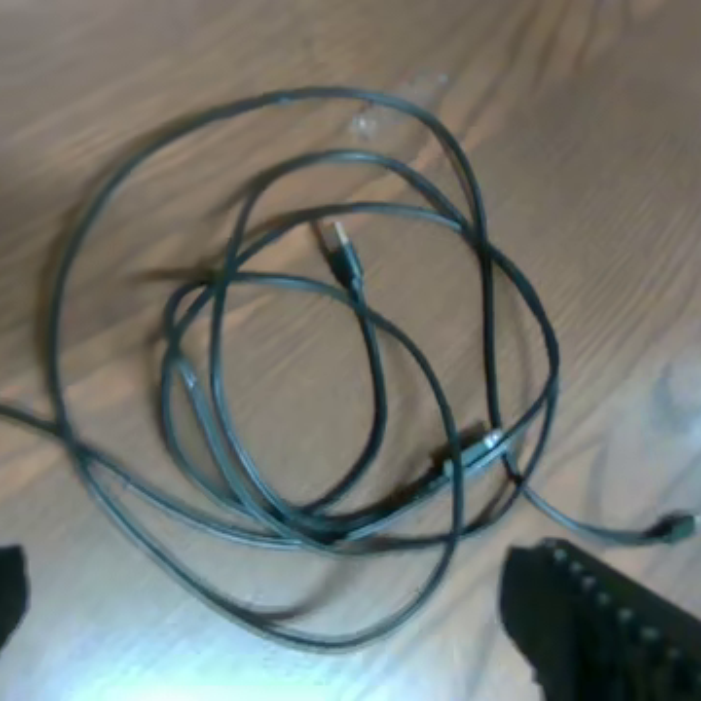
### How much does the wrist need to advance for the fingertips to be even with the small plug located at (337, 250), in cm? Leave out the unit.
23.1

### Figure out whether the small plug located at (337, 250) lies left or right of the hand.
right

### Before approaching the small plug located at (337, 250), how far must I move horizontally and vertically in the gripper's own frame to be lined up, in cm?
3.5 to the right; 2.0 down

